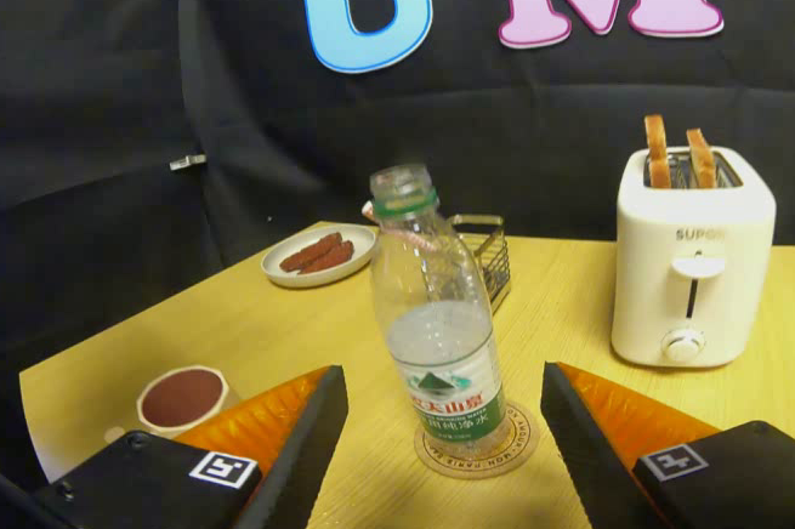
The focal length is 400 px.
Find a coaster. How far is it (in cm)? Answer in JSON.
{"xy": [516, 448], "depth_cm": 22.1}
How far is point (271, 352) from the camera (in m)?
0.410
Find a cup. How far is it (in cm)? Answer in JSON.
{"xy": [187, 393], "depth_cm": 22.3}
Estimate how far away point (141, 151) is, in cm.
82.1
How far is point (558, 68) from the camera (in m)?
0.533
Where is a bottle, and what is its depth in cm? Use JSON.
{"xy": [425, 276], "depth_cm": 17.6}
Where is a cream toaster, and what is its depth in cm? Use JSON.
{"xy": [694, 233], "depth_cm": 23.0}
